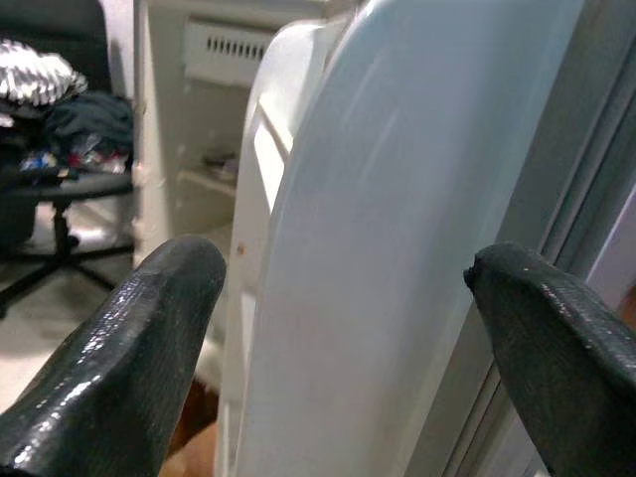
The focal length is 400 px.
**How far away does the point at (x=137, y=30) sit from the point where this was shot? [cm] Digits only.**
70.7

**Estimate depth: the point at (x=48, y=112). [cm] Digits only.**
108.4

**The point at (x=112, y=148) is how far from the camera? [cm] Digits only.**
115.0

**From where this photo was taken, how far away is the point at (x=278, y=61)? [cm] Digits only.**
44.2

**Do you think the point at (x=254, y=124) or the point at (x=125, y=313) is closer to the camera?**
point at (x=125, y=313)

